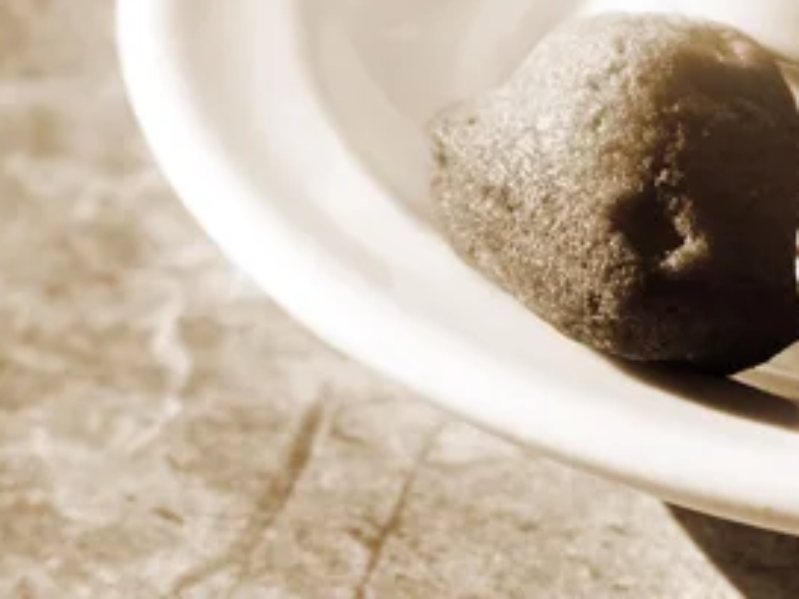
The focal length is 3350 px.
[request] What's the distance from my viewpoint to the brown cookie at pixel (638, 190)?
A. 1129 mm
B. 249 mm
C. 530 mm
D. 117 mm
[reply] B. 249 mm
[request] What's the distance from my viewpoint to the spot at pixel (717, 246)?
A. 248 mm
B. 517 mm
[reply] A. 248 mm
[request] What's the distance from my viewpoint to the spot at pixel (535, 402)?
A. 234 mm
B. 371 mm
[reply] A. 234 mm
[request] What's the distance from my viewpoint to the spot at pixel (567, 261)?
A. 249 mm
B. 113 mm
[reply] A. 249 mm
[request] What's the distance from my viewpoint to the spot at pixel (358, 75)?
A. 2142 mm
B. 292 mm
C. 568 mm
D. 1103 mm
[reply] B. 292 mm
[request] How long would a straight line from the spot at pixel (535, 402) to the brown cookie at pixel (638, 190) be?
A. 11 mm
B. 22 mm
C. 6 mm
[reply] B. 22 mm
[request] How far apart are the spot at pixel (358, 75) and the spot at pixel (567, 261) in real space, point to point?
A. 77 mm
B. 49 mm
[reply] B. 49 mm
